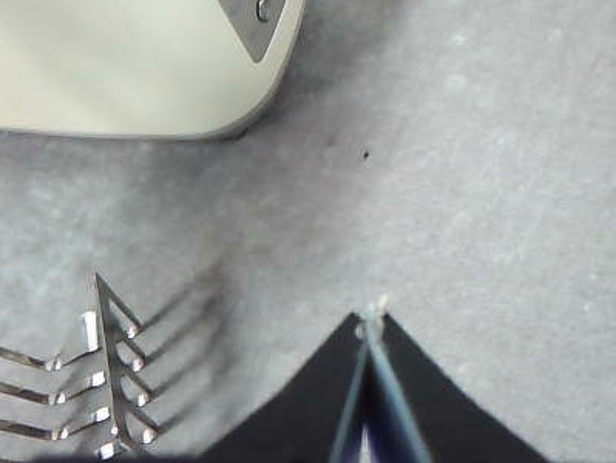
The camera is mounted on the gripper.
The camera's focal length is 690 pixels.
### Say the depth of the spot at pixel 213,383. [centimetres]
approx. 37.5 centimetres

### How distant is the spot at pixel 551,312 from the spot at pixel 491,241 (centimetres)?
approx. 4.8 centimetres

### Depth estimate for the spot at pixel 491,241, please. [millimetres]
approx. 357 millimetres

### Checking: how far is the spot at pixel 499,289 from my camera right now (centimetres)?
approx. 34.5 centimetres

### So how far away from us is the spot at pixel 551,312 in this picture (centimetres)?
approx. 33.1 centimetres

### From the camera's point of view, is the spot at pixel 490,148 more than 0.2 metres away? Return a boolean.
true

